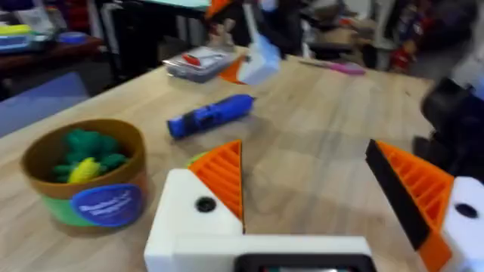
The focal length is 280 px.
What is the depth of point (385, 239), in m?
0.353
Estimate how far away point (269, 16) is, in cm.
35.3
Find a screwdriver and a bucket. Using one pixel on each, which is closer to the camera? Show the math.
Screwdriver: at (210, 115), depth ~ 54.5 cm
Bucket: at (86, 177), depth ~ 30.4 cm
Comparison: 30.4 < 54.5
Answer: bucket
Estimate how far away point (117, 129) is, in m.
0.394
